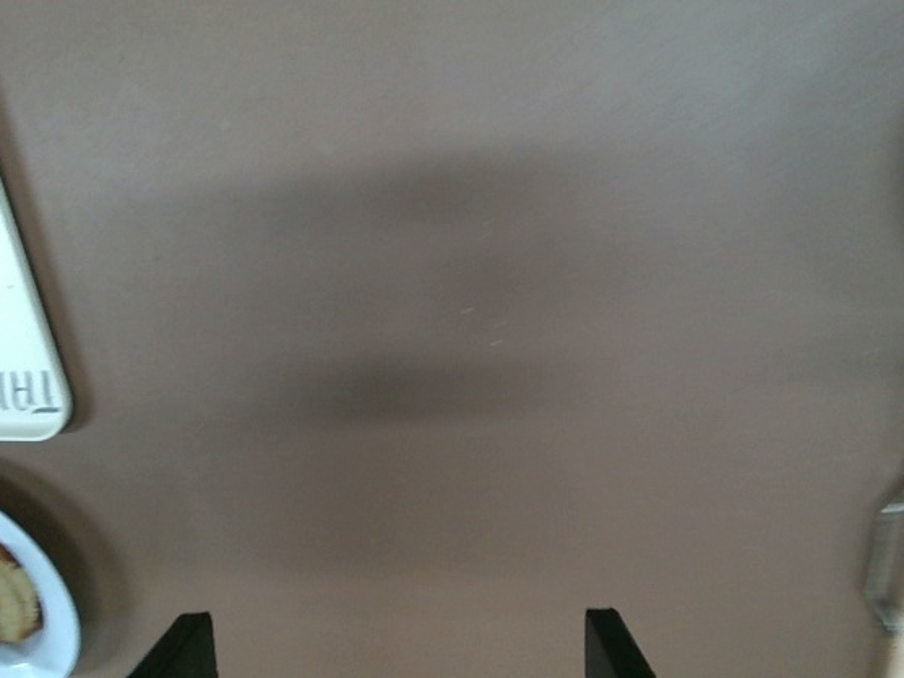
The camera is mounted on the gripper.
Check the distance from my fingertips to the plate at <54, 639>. Around 17.5 in, I'd say.
